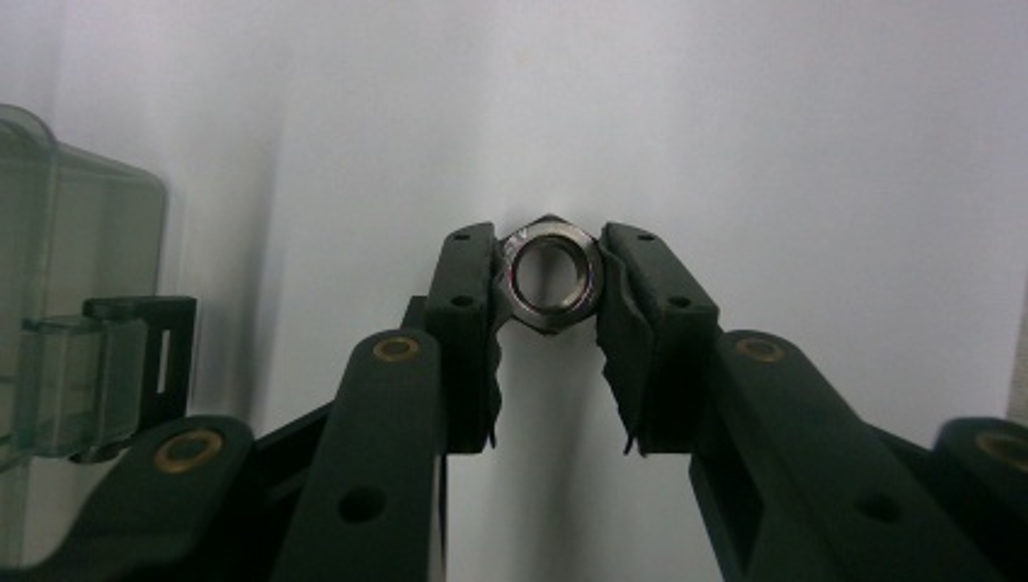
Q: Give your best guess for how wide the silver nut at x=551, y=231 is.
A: It's about 1.8 cm across.
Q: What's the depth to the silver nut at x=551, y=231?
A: About 9.5 cm.
